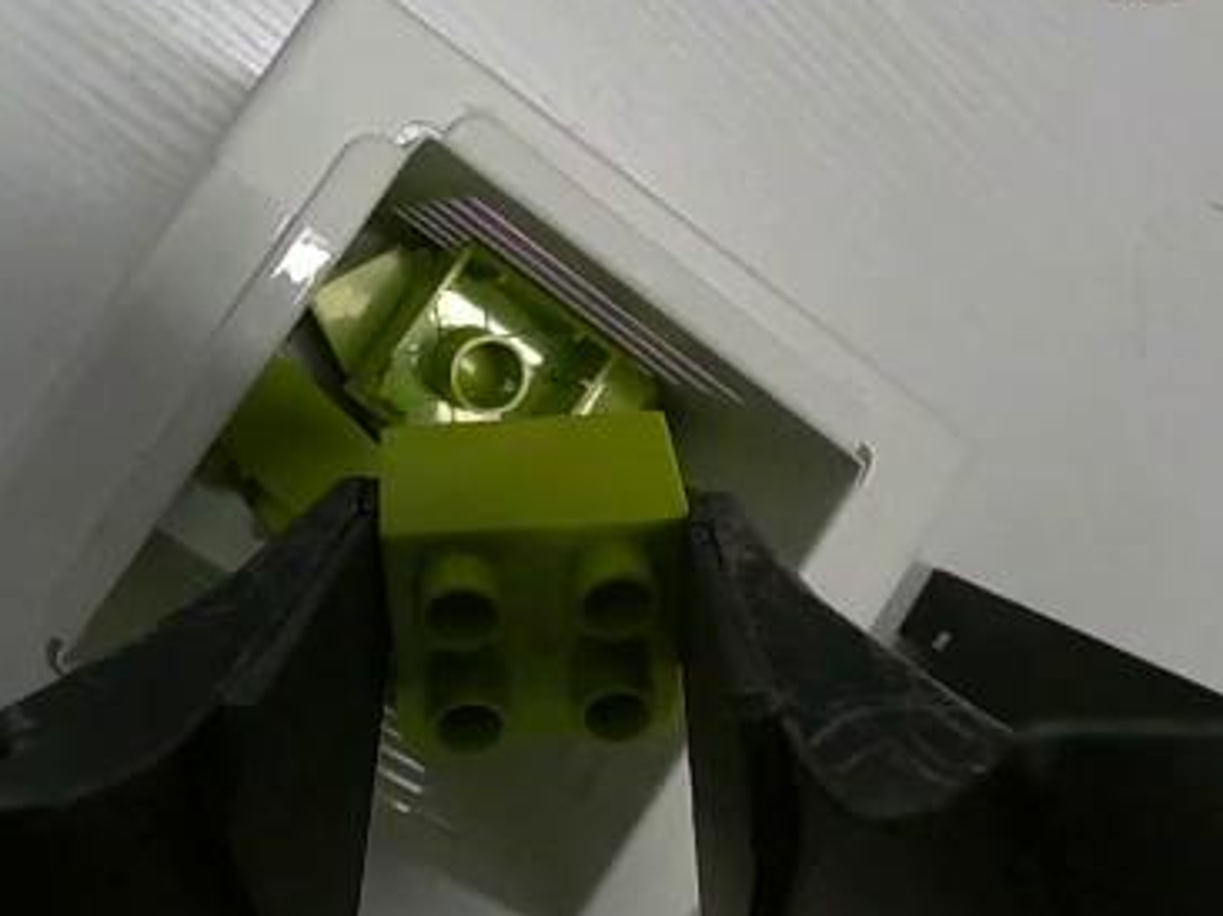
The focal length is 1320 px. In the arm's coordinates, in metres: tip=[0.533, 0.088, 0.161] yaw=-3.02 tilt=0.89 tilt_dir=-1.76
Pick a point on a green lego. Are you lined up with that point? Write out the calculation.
Green lego: pixel (532, 533)
Where the gripper would land if lowered vertically: (539, 517)
Gap right in the picture ≈ -0.007 m
Gap up in the picture ≈ 0.002 m
Picture right, in the arm's axes = (cos(yaw), sin(yaw)) = (cos(-3.02), sin(-3.02)) = (-0.993, -0.121)
Picture up, in the arm's axes = (-sin(yaw), cos(yaw)) = (0.121, -0.993)
Move = gap right × picture right + gap up × picture up = -0.007 × (-0.993, -0.121) + 0.002 × (0.121, -0.993) = (0.007, -0.001) m
Goal = tip + move = (0.533, 0.088) + (0.007, -0.001) = (0.540, 0.087) m
Distance to move = √(0.007² + (-0.001)²) = 0.007 m
Lined up (within 0.02 m)? 0.007 < 0.02, so yes
